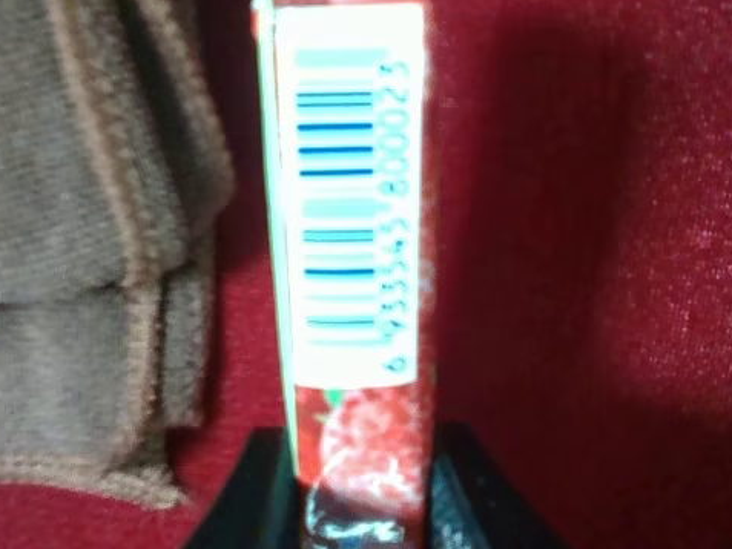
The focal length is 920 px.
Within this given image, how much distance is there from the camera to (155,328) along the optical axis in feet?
0.496

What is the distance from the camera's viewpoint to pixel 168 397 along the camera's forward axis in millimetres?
154

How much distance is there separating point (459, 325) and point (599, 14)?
2.08 inches

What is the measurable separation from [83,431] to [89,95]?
0.194ft

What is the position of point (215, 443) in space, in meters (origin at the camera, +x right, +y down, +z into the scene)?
(-0.027, 0.030, 0.164)

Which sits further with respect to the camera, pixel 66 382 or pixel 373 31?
pixel 66 382

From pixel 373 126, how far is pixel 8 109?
0.227 feet

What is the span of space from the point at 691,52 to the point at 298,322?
83 millimetres

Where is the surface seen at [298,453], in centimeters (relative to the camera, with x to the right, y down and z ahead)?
(-0.7, 1.9, 9.6)

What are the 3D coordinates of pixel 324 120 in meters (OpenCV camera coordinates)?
(-0.004, -0.014, 0.082)

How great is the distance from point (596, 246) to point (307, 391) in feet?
0.232

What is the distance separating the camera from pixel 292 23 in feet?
0.258

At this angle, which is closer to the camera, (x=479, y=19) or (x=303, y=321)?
(x=303, y=321)

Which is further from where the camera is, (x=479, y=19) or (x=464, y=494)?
(x=479, y=19)

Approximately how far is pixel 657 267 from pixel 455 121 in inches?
1.52

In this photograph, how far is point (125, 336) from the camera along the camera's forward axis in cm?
15.1

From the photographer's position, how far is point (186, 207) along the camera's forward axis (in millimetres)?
139

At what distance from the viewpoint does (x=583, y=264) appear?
0.148 metres

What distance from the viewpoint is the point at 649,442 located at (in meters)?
0.153

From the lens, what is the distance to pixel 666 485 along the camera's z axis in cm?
15.4

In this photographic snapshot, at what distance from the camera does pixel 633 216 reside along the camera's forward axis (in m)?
0.146
